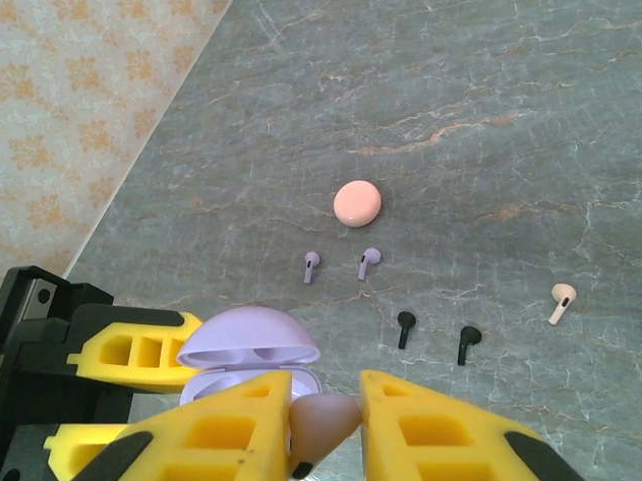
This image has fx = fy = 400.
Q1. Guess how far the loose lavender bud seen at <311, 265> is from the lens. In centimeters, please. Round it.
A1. I'd estimate 40cm.

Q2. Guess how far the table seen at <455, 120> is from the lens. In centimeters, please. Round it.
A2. I'd estimate 41cm.

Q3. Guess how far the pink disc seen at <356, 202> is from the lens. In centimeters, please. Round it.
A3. I'd estimate 40cm.

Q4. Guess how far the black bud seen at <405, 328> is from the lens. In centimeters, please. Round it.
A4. I'd estimate 34cm.

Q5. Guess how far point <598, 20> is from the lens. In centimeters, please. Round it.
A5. I'd estimate 38cm.

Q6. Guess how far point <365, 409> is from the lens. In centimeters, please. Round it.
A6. I'd estimate 8cm.

